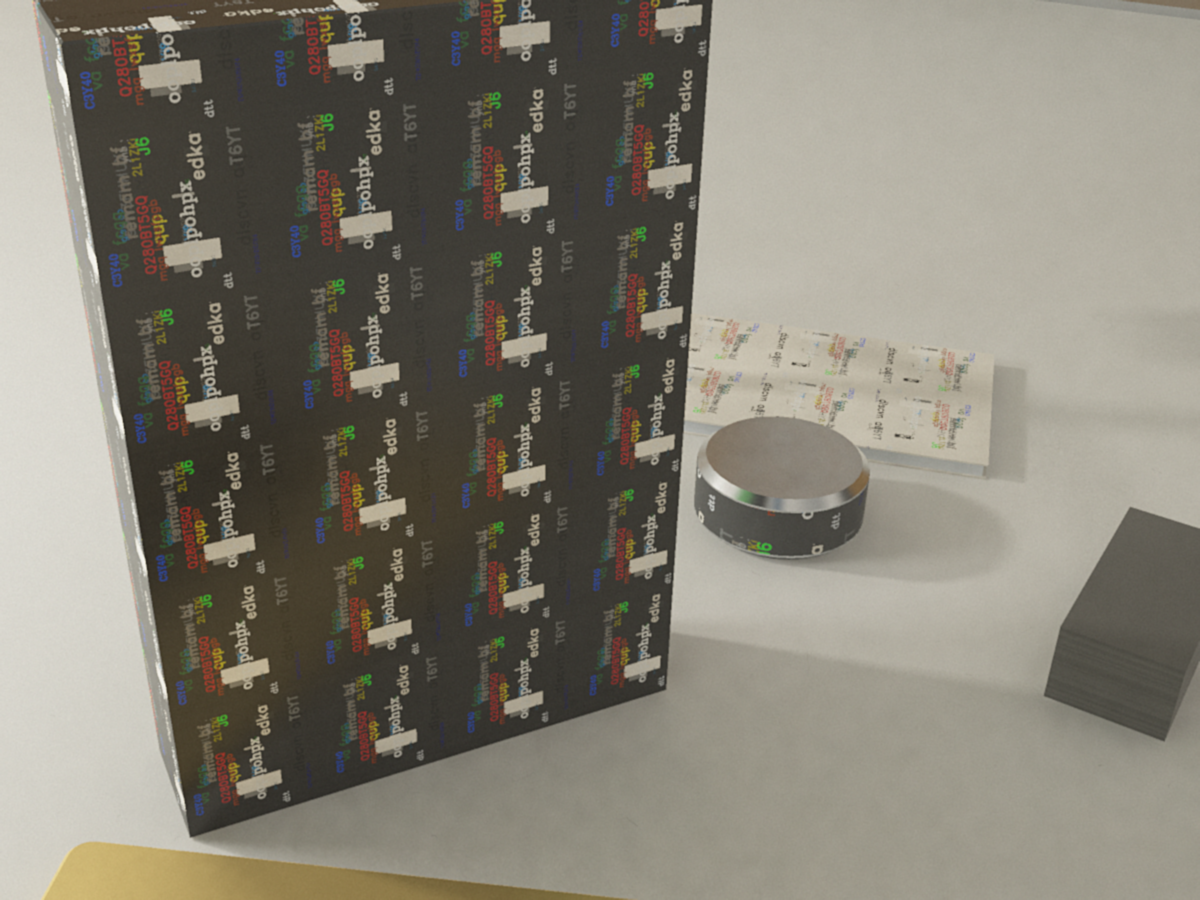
For my depth test, please say which of the can at (781,487) and point (176,545) is the farther object.
[1] point (176,545)
[2] the can at (781,487)
2
Point (724,465) and the book at (845,390): how much farther off is the second one?
[1] 12.0 cm
[2] 23.6 cm
[3] 46.7 cm
1
how far the can at (781,487) from the block at (1134,628)
[1] 17.2 cm
[2] 25.6 cm
[3] 11.6 cm
[4] 7.8 cm
1
